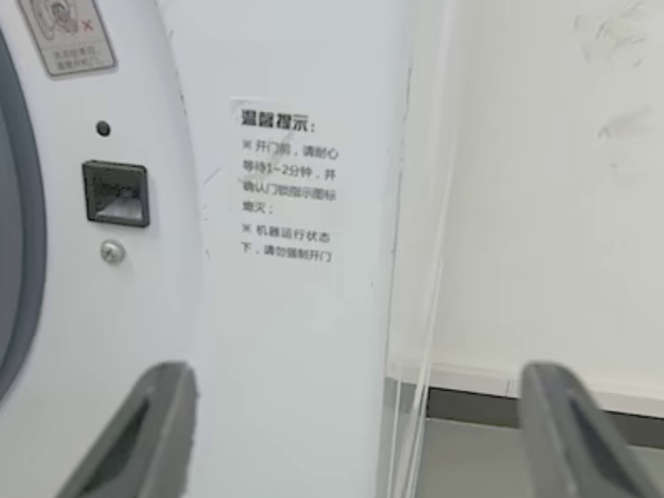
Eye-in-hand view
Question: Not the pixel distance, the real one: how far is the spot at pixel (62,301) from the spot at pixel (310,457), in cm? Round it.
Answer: 11 cm.

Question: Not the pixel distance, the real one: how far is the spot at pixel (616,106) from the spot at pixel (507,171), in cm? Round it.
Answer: 12 cm.

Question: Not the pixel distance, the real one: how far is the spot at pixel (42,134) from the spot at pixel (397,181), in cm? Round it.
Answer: 13 cm.

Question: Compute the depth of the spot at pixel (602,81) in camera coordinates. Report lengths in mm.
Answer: 820 mm.

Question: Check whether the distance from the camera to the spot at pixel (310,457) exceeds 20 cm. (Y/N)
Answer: Y.

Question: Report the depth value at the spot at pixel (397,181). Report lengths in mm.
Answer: 251 mm.

